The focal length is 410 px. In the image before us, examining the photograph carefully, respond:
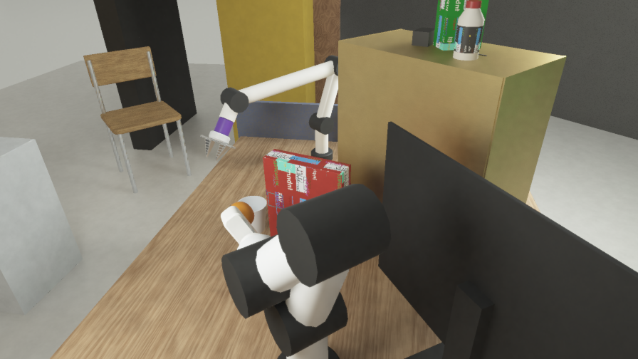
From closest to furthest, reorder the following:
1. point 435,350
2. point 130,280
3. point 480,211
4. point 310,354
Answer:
1. point 480,211
2. point 310,354
3. point 435,350
4. point 130,280

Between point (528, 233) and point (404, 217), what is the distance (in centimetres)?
29.6

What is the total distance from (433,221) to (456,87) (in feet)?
1.02

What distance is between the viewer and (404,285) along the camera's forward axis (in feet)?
2.82

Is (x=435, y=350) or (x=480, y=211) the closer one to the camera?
(x=480, y=211)

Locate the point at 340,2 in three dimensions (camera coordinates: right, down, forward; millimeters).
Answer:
(137, -1150, 2651)

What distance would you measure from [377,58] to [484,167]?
0.37 metres

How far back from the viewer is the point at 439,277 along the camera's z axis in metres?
0.73

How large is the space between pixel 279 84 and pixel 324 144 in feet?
1.05

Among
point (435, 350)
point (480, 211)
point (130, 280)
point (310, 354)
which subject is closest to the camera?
point (480, 211)

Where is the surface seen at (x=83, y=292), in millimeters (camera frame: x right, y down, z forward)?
(-1140, 547, 1975)

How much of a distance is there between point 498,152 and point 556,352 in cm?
44.9

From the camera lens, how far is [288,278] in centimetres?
57.4

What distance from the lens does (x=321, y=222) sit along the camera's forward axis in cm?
48.4

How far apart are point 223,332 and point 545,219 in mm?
710

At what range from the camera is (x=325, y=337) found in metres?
0.72

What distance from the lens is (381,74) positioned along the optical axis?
1009 mm

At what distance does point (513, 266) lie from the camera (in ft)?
1.85

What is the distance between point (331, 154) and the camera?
5.322ft

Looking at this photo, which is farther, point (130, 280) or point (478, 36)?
point (130, 280)

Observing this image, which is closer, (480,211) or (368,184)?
(480,211)

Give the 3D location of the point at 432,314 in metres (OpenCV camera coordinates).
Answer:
(0.218, 0.259, 0.783)

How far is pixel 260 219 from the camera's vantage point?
1.20 meters
